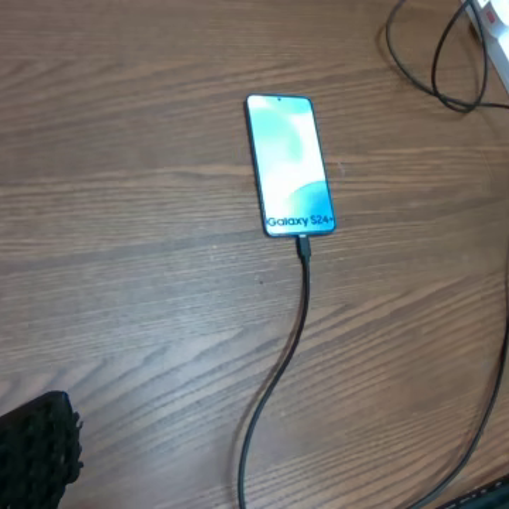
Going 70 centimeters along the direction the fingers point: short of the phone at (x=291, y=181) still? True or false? false
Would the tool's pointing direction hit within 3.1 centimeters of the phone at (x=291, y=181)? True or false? false
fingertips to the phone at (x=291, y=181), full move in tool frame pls left by 0.9 centimeters / down by 6.7 centimeters / forward by 38.5 centimeters
